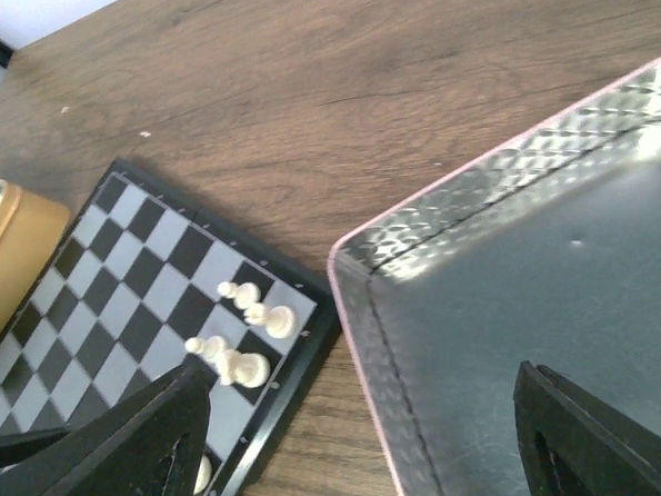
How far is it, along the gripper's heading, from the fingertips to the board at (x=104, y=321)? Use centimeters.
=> 18.1cm.
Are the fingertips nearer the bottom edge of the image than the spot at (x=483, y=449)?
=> No.
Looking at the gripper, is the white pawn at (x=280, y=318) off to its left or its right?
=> Left.
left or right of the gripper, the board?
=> Left.
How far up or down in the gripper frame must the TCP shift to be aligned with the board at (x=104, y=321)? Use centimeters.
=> Down: 11.7cm.
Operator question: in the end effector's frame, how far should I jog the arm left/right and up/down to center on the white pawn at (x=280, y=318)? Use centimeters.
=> Left: 4.3cm; down: 6.8cm.
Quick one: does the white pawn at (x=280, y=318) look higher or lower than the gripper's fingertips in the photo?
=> Higher.
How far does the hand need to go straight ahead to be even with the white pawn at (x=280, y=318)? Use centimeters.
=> 12.1cm.
